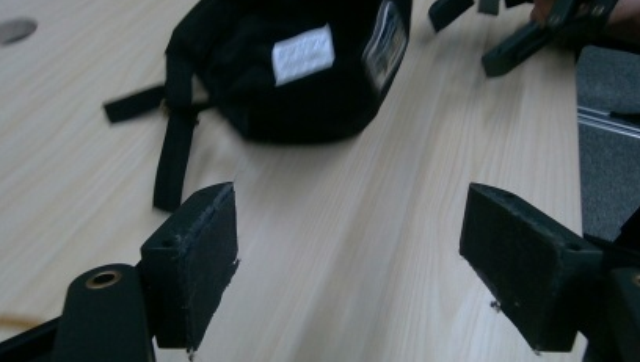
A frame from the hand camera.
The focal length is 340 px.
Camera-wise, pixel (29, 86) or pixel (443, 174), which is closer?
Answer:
Pixel (443, 174), by the look of it.
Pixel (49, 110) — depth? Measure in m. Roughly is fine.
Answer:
Looks like 0.27 meters.
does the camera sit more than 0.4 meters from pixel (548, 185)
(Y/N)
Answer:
N.
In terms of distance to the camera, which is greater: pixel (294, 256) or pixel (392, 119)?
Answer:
The more distant is pixel (392, 119).
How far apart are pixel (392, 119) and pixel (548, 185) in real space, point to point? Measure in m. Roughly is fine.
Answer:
I'd say 0.12 meters.
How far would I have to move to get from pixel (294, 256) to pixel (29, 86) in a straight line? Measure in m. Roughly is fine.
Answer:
Roughly 0.27 meters in a straight line.
